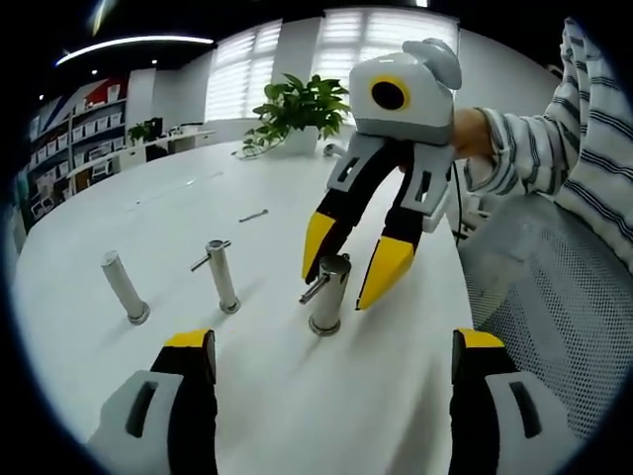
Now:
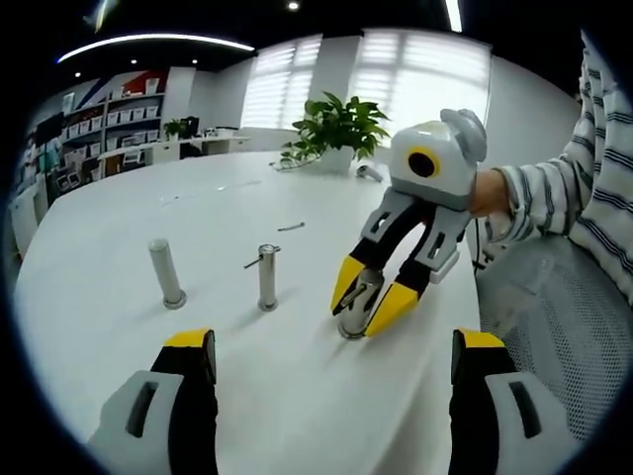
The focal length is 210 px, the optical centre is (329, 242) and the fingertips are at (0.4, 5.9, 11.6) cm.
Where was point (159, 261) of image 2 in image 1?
[113, 276]
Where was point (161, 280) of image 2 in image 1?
[120, 295]
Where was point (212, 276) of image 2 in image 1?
[172, 282]
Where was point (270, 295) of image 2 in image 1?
[229, 295]
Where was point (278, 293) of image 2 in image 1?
[238, 292]
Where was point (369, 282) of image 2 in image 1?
[332, 271]
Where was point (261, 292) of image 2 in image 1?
[220, 293]
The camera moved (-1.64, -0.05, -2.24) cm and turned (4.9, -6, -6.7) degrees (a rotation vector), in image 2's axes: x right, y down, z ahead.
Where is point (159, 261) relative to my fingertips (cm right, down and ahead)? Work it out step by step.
Same point in image 1: (113, 276)
Lens distortion: too large to triangulate
Depth by eye ~ 12.7 cm
Right of the camera ~ -13.7 cm
Down from the camera ~ 1.6 cm
Offset = (right, down, depth) - fingertips = (-13.7, 1.6, 12.7) - (0.4, 5.9, 11.6) = (-14.1, -4.3, 1.1) cm
Between the fingers? no
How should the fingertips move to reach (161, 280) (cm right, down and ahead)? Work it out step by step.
Same point in image 1: (120, 295)
Lens distortion: too large to triangulate
Depth by eye ~ 13.5 cm
Right of the camera ~ -14.4 cm
Down from the camera ~ 3.3 cm
Offset = (right, down, depth) - fingertips = (-14.4, 3.3, 13.5) - (0.4, 5.9, 11.6) = (-14.8, -2.6, 1.9) cm
Between the fingers? no
